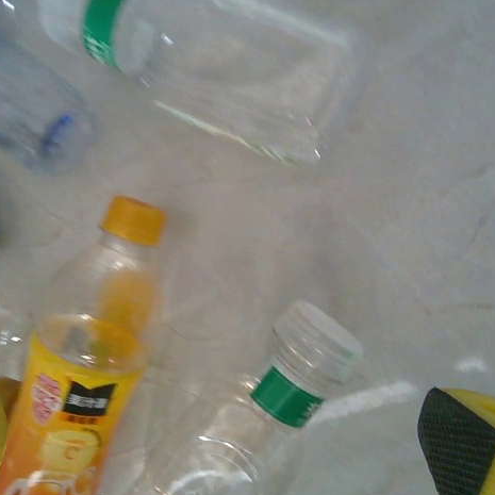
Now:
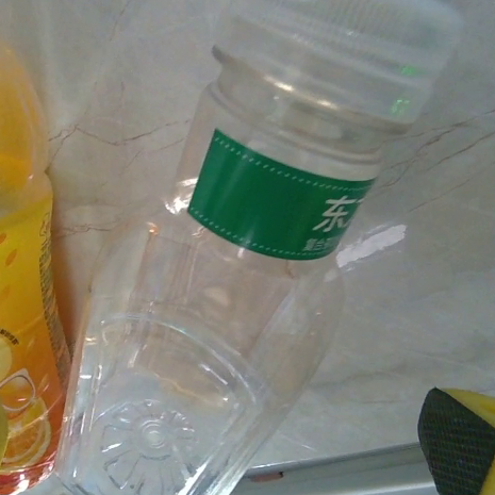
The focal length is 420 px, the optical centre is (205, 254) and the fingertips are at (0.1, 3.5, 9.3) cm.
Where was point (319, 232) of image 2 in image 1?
[303, 415]
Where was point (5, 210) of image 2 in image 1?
[136, 369]
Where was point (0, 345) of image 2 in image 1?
[93, 445]
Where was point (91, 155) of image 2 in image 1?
[170, 341]
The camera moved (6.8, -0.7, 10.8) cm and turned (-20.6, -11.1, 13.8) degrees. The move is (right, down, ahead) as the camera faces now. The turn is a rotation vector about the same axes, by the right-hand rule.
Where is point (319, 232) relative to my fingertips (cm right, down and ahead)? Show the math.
Match in image 1: (303, 415)
Lens distortion: small
Without the rotation = (303, 415) rotated by (20.6, 11.1, -13.8) degrees = (404, 225)
Disparity in x = 404 - 319 = 85 px
Pixels from centre = 404 - 205 = 199 px
Depth = (focal length * move right - pixels from centre * move ahead) / disparity = (420 * 6.8 - 199 * 10.8) / 85 = (2856 - 2149.2) / 85 = 706.8 / 85 = 8.3 cm
Right of the camera = (x - centre x) * depth / focal length = (319 - 205) * 8.3 / 420 = 2.3 cm
Down from the camera = (y - centre y) * depth / focal length = (232 - 254) * 8.3 / 420 = -0.4 cm
Offset = (right, down, depth) - fingertips = (2.3, -0.4, 8.3) - (0.1, 3.5, 9.3) = (2.2, -3.9, -1.0) cm
Between the fingers? no
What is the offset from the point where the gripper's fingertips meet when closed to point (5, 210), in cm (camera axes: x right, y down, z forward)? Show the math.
Match in image 1: (136, 369)
Lens distortion: small
Without the rotation = (136, 369) rotated by (20.6, 11.1, -13.8) degrees = (229, 219)
Disparity in x = 229 - 5 = 224 px
Pixels from centre = 229 - 205 = 24 px
Depth = (focal length * move right - pixels from centre * move ahead) / disparity = (420 * 6.8 - 24 * 10.8) / 224 = (2856 - 259.2) / 224 = 2596.8 / 224 = 11.6 cm
Right of the camera = (x - centre x) * depth / focal length = (5 - 205) * 11.6 / 420 = -5.5 cm
Down from the camera = (y - centre y) * depth / focal length = (210 - 254) * 11.6 / 420 = -1.2 cm
Offset = (right, down, depth) - fingertips = (-5.5, -1.2, 11.6) - (0.1, 3.5, 9.3) = (-5.6, -4.7, 2.3) cm
Between the fingers? no
